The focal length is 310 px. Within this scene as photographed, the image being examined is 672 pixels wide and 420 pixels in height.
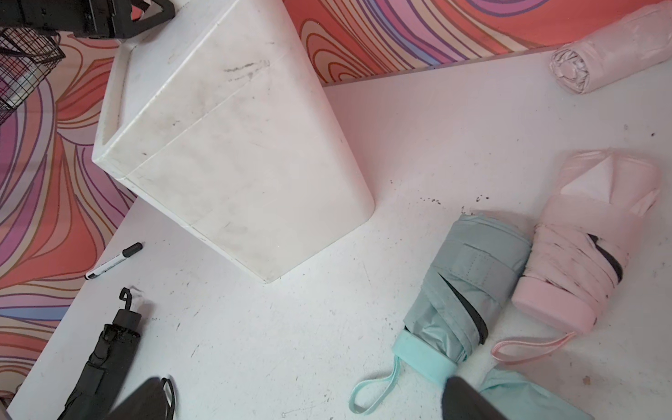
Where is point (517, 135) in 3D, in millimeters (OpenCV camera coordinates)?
(219, -85, 402)

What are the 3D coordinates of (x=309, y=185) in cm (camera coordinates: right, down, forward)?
(-3.1, -2.5, 33.6)

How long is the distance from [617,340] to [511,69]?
340 mm

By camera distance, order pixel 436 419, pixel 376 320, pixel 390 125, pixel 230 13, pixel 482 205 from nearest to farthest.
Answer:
pixel 230 13, pixel 436 419, pixel 376 320, pixel 482 205, pixel 390 125

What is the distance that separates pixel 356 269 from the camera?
38.4 cm

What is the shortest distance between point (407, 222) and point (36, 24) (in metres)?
0.462

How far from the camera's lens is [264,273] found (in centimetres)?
40.1

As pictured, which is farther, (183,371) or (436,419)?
(183,371)

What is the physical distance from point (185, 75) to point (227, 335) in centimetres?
31.2

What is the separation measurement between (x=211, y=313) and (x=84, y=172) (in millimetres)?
487

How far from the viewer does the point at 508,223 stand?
0.349 m

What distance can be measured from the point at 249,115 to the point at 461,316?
9.83 inches

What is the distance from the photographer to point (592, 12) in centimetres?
43.8

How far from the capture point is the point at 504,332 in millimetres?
298

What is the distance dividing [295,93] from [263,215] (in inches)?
5.18

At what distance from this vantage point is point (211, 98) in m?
0.238

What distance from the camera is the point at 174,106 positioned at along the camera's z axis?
0.230m

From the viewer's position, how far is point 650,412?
0.795ft

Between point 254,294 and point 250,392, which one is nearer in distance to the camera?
point 250,392

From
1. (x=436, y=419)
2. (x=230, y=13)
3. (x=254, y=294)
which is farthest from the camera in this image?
(x=254, y=294)

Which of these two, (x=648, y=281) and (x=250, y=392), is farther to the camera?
(x=250, y=392)

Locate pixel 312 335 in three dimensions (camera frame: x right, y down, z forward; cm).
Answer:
(-2.9, 14.0, 36.0)

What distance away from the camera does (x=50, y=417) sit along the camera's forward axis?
1.449 feet
